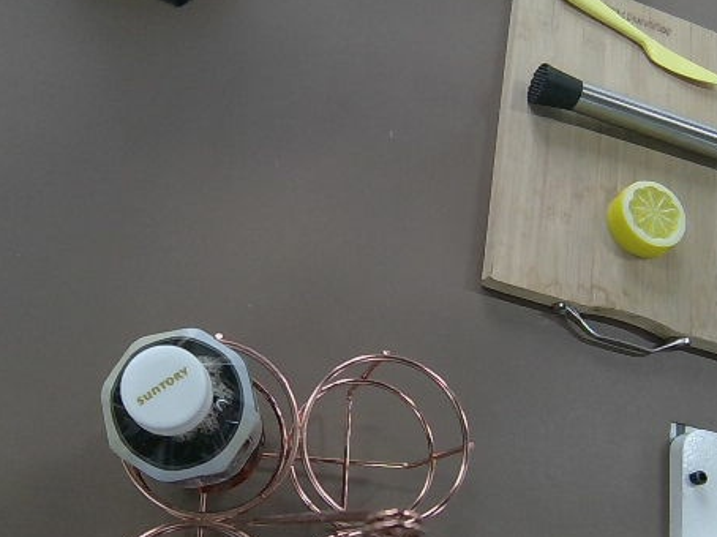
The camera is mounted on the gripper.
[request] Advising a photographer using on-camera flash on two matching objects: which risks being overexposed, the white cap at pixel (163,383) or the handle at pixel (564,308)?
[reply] the white cap
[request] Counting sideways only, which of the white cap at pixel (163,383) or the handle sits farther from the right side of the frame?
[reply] the white cap
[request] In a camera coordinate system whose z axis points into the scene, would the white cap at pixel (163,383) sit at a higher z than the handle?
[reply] no
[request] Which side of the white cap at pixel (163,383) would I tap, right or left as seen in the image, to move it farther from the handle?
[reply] right
